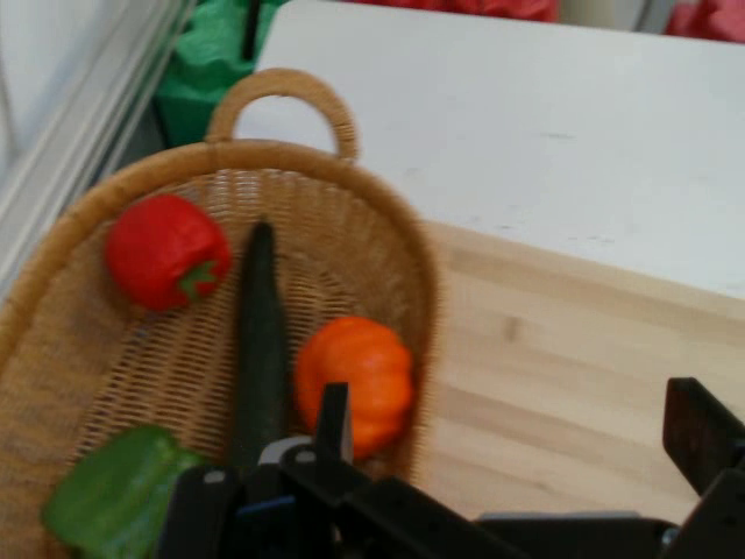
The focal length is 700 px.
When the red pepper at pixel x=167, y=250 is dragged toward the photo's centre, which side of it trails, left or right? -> left
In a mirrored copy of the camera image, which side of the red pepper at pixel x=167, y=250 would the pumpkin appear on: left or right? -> left
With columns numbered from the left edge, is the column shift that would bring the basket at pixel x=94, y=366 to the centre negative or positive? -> positive
